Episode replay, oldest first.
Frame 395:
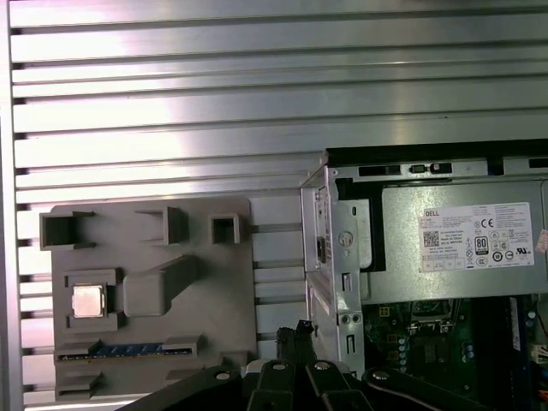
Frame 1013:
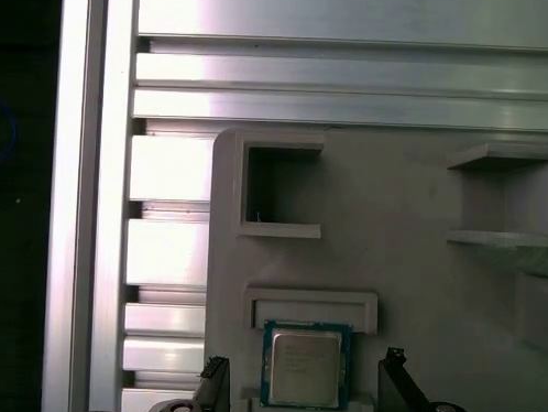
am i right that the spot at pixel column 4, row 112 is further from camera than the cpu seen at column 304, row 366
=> Yes
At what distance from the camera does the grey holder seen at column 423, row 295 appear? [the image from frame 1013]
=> About 199 mm
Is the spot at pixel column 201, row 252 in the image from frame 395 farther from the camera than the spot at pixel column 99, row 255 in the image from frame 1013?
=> Yes
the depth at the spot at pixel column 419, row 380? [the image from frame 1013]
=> About 198 mm
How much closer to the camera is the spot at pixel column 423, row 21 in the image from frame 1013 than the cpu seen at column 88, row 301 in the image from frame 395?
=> 147 mm
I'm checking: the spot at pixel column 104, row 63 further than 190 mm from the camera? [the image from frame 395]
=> Yes
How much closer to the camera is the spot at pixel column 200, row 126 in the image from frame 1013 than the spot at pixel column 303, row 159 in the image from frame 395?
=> 173 mm
